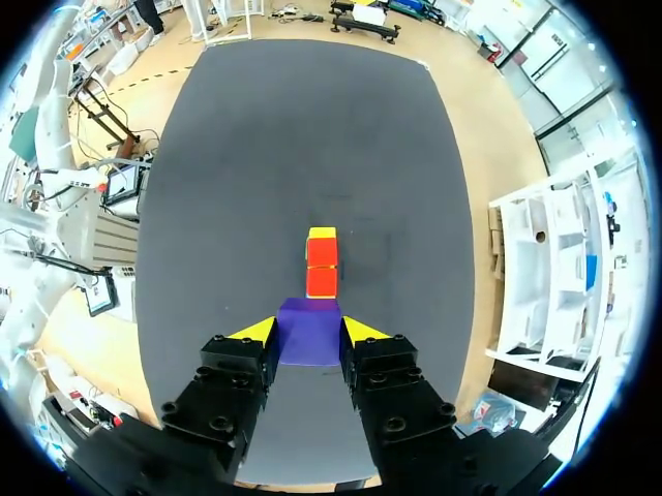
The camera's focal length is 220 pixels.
The surface at x=321, y=379 sits 318 millimeters from the camera.
From the viewpoint of this photo, the surface at x=168, y=185 is 336 millimeters away.
Between the surface at x=498, y=227 and the surface at x=157, y=323, the lens is nearest to the surface at x=157, y=323.
The distance from the surface at x=175, y=125 to the surface at x=402, y=366 is 534 millimeters.
The surface at x=329, y=284 sits 224 millimeters from the camera.
From the viewpoint of this photo, the surface at x=175, y=125 is 353 millimeters away.
In this image, the depth of the surface at x=402, y=366 is roughly 68 millimeters.
